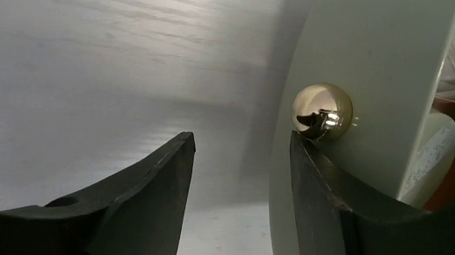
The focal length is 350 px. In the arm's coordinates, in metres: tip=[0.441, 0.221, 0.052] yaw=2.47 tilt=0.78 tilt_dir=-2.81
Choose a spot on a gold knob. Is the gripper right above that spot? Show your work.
Gold knob: at (323, 112)
Going straight down, the gripper lands at: (213, 122)
Error right in the image ~ 0.014 m
Error up in the image ~ 0.020 m
Image right, in the arm's axes = (cos(yaw), sin(yaw)) = (cos(2.47), sin(2.47)) = (-0.783, 0.622)
Image up, in the arm's axes = (-sin(yaw), cos(yaw)) = (-0.622, -0.783)
Move = error right * image right + error up * image up = 0.014 * (-0.783, 0.622) + 0.020 * (-0.622, -0.783) = (-0.023, -0.007) m
Target = tip + move = (0.441, 0.221) + (-0.023, -0.007) = (0.418, 0.214) m
Length of the move = sqrt((-0.023)**2 + (-0.007)**2) = 0.024 m
Lined up (within 0.02 m)? 0.024 >= 0.02, so no
